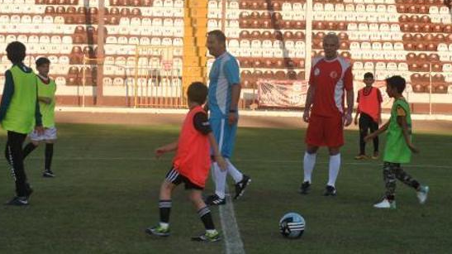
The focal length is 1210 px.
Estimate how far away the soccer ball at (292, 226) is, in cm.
1160.2
